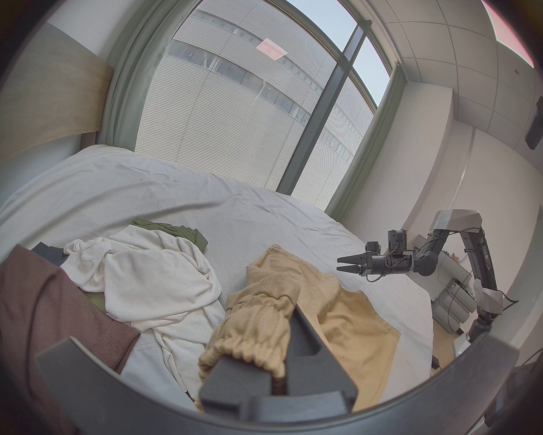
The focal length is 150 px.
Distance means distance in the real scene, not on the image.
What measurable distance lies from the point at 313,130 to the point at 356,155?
741 millimetres

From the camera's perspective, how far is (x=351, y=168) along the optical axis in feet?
5.507

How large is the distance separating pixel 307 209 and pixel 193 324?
1.172 metres

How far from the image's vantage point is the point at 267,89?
40.47 inches

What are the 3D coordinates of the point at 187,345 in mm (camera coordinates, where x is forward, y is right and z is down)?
(126, -98, 147)

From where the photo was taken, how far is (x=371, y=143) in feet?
5.235

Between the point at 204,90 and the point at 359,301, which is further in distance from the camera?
the point at 204,90

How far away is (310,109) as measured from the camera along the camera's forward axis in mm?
1304

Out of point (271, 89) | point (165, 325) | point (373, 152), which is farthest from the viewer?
point (373, 152)

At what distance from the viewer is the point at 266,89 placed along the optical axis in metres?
1.023

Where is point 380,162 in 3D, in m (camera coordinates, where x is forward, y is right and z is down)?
(1.755, 1.515, -0.776)

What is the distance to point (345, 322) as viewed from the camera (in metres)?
0.280

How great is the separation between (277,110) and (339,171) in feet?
3.591

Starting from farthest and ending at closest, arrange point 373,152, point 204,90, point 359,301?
point 373,152 > point 204,90 > point 359,301

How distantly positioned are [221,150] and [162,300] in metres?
1.173

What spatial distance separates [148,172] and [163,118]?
0.565m

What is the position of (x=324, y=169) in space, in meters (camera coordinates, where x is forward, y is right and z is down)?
(1.662, 0.615, -0.558)

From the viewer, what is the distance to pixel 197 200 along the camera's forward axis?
1.734ft

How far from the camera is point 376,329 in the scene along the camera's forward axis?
28.4 cm

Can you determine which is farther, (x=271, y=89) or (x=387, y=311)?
(x=271, y=89)

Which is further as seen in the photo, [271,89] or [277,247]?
[271,89]

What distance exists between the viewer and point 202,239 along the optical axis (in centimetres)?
32.5

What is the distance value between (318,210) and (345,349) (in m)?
1.267
